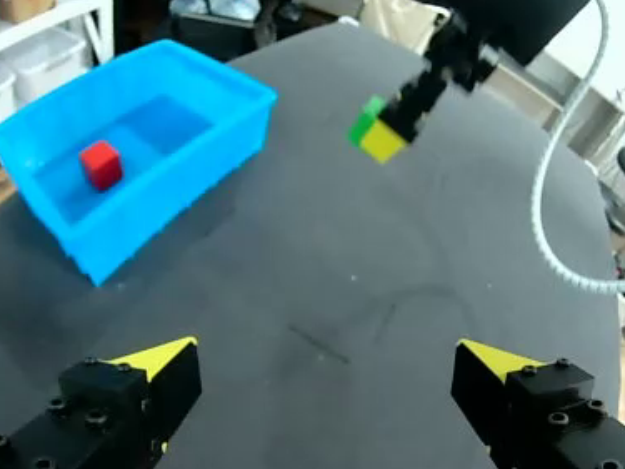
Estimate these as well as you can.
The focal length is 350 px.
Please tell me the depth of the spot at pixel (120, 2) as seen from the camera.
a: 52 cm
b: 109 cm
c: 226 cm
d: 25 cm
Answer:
b: 109 cm
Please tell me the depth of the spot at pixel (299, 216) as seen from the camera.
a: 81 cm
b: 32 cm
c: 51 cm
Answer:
b: 32 cm
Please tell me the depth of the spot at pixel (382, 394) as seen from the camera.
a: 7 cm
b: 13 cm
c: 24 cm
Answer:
c: 24 cm
